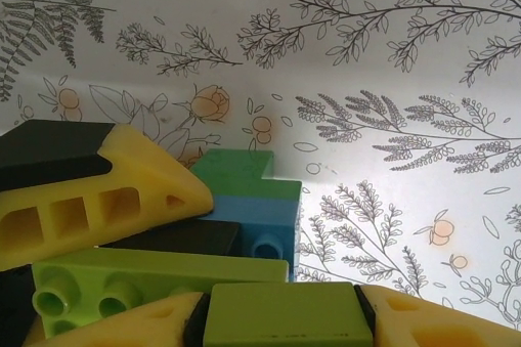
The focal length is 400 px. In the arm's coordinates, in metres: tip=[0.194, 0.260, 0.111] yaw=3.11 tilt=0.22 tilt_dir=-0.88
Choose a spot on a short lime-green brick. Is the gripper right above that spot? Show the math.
Short lime-green brick: pixel (285, 323)
Where the gripper would land: (278, 306)
Offset right in the image ~ 0.003 m
Offset up in the image ~ 0.007 m (measured in the arm's xy plane; from this camera angle, the point appears below the landing spot)
Image right, in the arm's axes = (cos(yaw), sin(yaw)) = (cos(3.11), sin(3.11)) = (-1.000, 0.032)
Image up, in the arm's axes = (-sin(yaw), cos(yaw)) = (-0.032, -1.000)
Move = offset right * image right + offset up * image up = 0.003 * (-1.000, 0.032) + 0.007 * (-0.032, -1.000) = (-0.003, -0.007) m
New position = tip + move = (0.194, 0.260) + (-0.003, -0.007) = (0.191, 0.253) m
Distance to move = sqrt((-0.003)**2 + (-0.007)**2) = 0.008 m
Lined up (within 0.02 m)? 0.008 < 0.02, so yes
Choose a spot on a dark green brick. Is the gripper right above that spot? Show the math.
Dark green brick: pixel (240, 170)
Where the gripper would land: (278, 306)
Offset right in the image ~ -0.026 m
Offset up in the image ~ 0.009 m
Image right, in the arm's axes = (cos(yaw), sin(yaw)) = (cos(3.11), sin(3.11)) = (-1.000, 0.032)
Image up, in the arm's axes = (-sin(yaw), cos(yaw)) = (-0.032, -1.000)
Move = offset right * image right + offset up * image up = -0.026 * (-1.000, 0.032) + 0.009 * (-0.032, -1.000) = (0.026, -0.010) m
New position = tip + move = (0.194, 0.260) + (0.026, -0.010) = (0.220, 0.250) m
Distance to move = sqrt(0.026**2 + (-0.010)**2) = 0.028 m
Lined up (within 0.02 m)? 0.028 >= 0.02, so no
